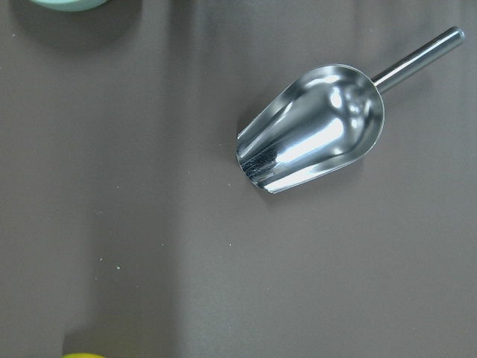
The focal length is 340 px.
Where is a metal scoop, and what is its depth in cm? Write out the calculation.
Pixel: (325, 121)
Opposite edges: (247, 176), (456, 27)
Size in pixels = sqrt((456 - 247)**2 + (176 - 27)**2) = 257 px
Physical size ~ 24.2 cm
Distance from the camera = focal length * physical size / size in pixels = 340 * 24.2 / 257 = 32.0 cm
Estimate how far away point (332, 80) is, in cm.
33.2
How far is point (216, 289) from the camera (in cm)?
35.7
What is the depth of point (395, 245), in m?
0.37
